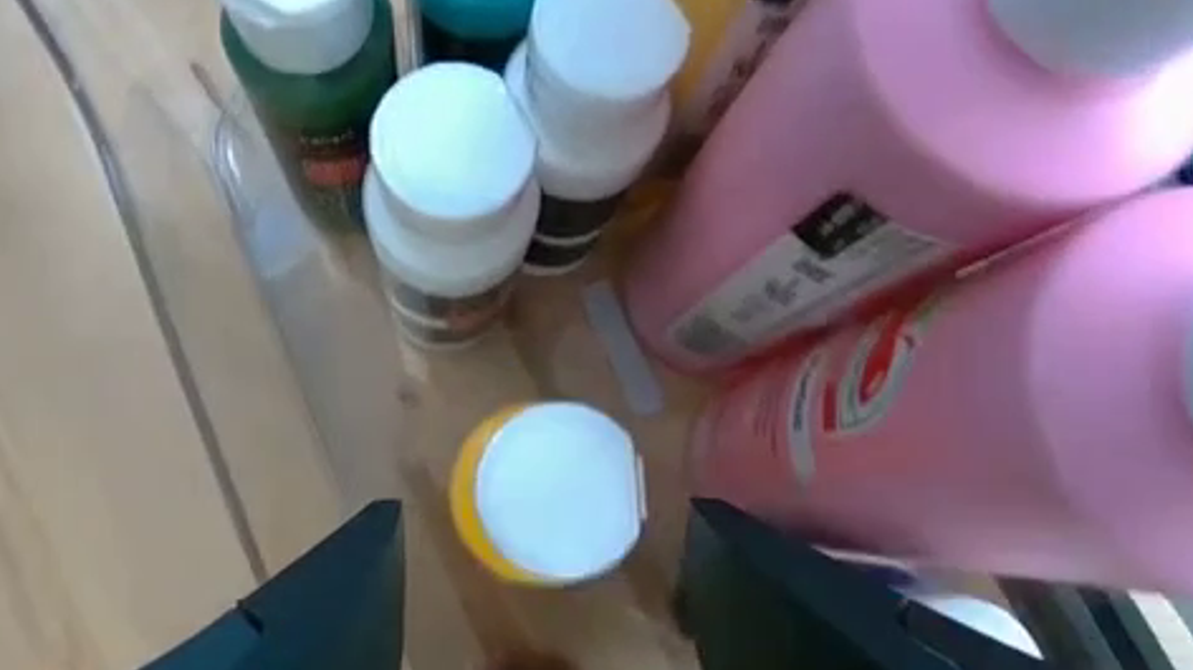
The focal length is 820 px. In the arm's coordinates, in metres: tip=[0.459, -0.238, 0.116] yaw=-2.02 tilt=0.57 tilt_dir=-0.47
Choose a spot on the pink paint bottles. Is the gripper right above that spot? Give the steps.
Pink paint bottles: pixel (944, 211)
Going straight down, the gripper lands at: (549, 530)
Error right in the picture ≈ 0.049 m
Error up in the picture ≈ 0.040 m
Picture right, in the arm's axes = (cos(yaw), sin(yaw)) = (cos(-2.02), sin(-2.02)) = (-0.434, -0.901)
Picture up, in the arm's axes = (-sin(yaw), cos(yaw)) = (0.901, -0.434)
Move = error right × picture right + error up × picture up = 0.049 × (-0.434, -0.901) + 0.040 × (0.901, -0.434) = (0.015, -0.062) m
Goal = tip + move = (0.459, -0.238) + (0.015, -0.062) = (0.474, -0.300) m
Length of the move = √(0.015² + (-0.062)²) = 0.064 m
Lined up (within 0.02 m)? 0.064 ≥ 0.02, so no
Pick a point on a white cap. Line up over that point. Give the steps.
White cap: pixel (544, 494)
Going straight down, the gripper lands at: (549, 530)
Error right in the picture ≈ -0.001 m
Error up in the picture ≈ 0.005 m
Picture right, in the arm's axes = (cos(yaw), sin(yaw)) = (cos(-2.02), sin(-2.02)) = (-0.434, -0.901)
Picture up, in the arm's axes = (-sin(yaw), cos(yaw)) = (0.901, -0.434)
Move = error right × picture right + error up × picture up = -0.001 × (-0.434, -0.901) + 0.005 × (0.901, -0.434) = (0.005, -0.001) m
Goal = tip + move = (0.459, -0.238) + (0.005, -0.001) = (0.464, -0.239) m
Length of the move = √(0.005² + (-0.001)²) = 0.005 m
Lined up before the move (within 0.02 m)? 0.005 < 0.02, so yes
